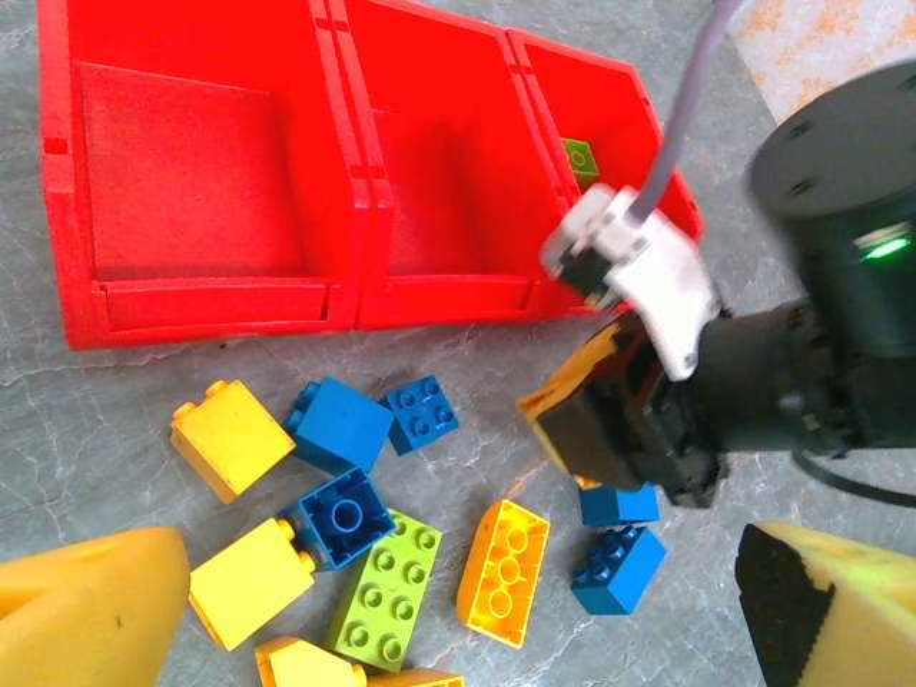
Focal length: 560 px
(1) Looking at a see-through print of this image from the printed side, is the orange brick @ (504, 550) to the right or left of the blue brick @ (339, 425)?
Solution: right
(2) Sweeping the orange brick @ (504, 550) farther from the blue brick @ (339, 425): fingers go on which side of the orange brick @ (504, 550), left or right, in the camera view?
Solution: left
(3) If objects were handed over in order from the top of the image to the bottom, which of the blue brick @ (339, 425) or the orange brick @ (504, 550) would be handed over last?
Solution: the orange brick
